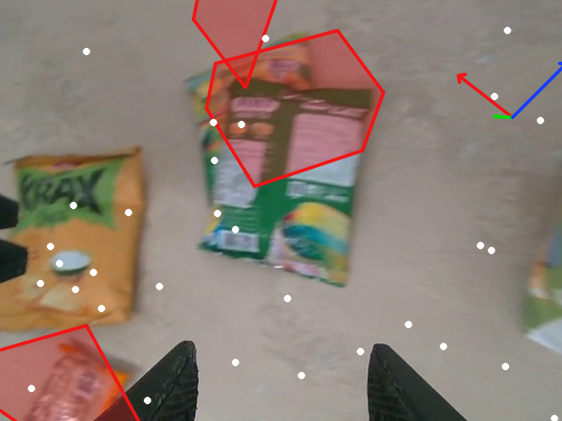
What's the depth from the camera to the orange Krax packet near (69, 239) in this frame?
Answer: 39.5 cm
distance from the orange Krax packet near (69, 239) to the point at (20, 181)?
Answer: 9.6 cm
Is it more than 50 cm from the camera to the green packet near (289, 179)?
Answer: No
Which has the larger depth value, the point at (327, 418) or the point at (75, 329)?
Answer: The point at (75, 329)
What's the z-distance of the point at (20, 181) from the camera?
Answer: 43.3 cm
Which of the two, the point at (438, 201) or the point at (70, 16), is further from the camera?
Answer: The point at (70, 16)
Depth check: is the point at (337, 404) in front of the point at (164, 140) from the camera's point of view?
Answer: Yes
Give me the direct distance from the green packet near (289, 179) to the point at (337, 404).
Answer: 18.8 cm
